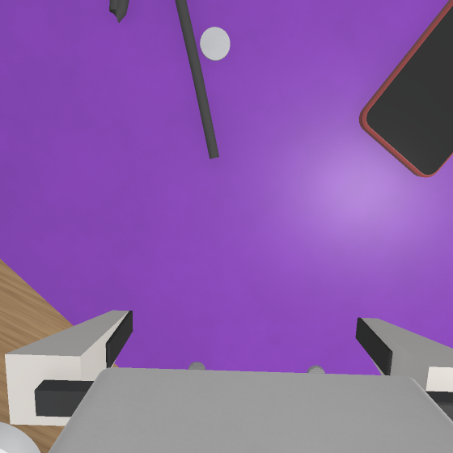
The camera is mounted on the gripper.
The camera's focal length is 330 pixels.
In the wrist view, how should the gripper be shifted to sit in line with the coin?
Left 0.016m; up 0.149m.
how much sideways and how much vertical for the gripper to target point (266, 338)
Right 0.023m; down 0.061m.
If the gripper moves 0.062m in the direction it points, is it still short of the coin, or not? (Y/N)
Y.
